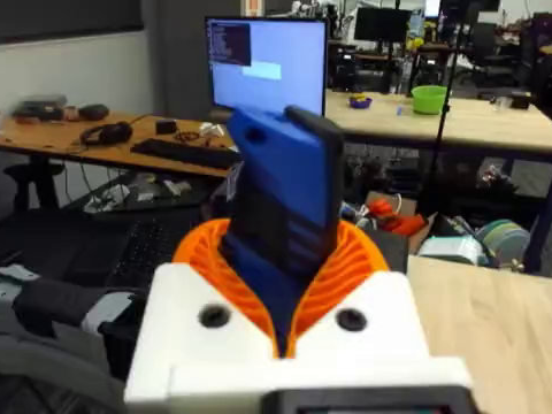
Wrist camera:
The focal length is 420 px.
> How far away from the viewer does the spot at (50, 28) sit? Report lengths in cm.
222.2cm
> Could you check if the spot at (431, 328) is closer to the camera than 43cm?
no
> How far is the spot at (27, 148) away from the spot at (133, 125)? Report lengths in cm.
45.2cm
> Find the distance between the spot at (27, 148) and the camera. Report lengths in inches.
64.3in
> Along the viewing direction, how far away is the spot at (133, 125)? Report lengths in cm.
190.6cm
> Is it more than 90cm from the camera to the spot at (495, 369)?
no
